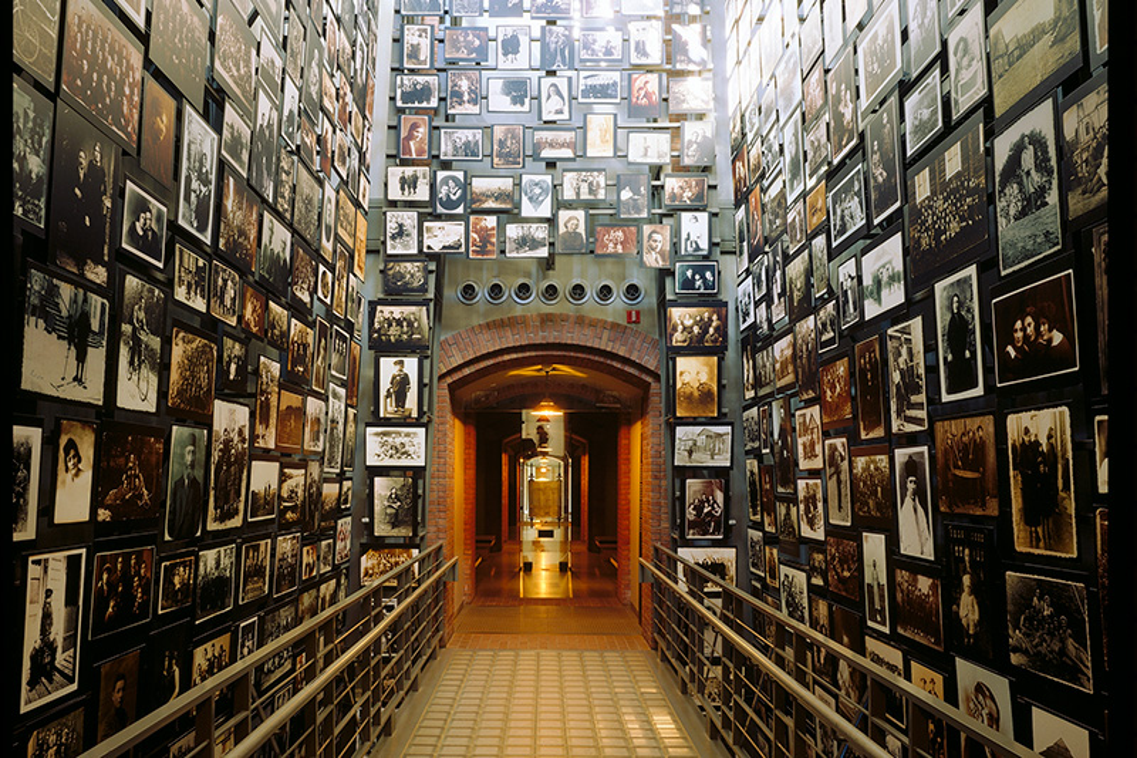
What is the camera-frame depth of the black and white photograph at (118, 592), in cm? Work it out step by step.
Opposite edges: (123, 549), (120, 630)
Physical size across the view ≈ 31.7 cm
Apparent size = √((123 − 120)² + (630 − 549)²) = 81 px
Focal length ≈ 750 px
Depth = focal length × physical size ÷ apparent size = 750 × 31.7 ÷ 81 = 293.5 cm
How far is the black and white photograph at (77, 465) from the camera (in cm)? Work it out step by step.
Opposite edges: (77, 421), (70, 523)
Physical size across the view ≈ 36.5 cm
Apparent size = √((77 − 70)² + (523 − 421)²) = 102 px
Depth = focal length × physical size ÷ apparent size = 750 × 36.5 ÷ 102 = 268.4 cm
